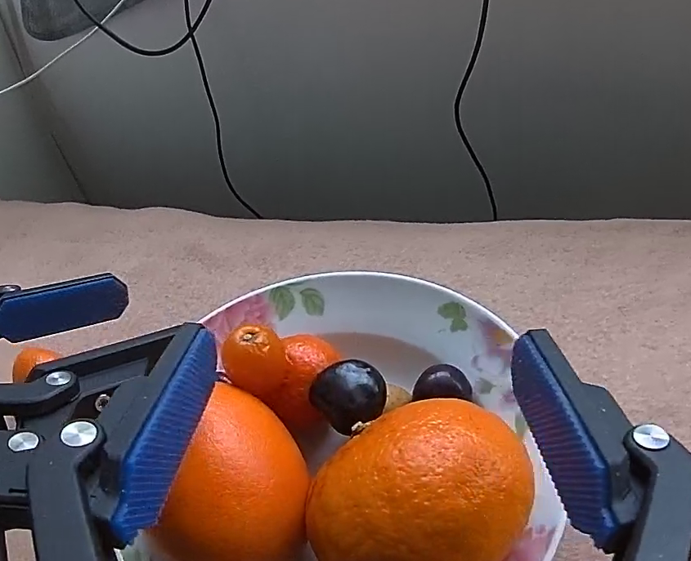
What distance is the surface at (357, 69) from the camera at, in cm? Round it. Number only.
37

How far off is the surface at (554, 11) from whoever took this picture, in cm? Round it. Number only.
30

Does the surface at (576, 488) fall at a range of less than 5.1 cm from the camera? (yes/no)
no

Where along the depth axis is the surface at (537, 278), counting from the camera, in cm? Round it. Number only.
25

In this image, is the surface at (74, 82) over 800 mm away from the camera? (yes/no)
no

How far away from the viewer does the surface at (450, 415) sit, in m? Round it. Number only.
0.14

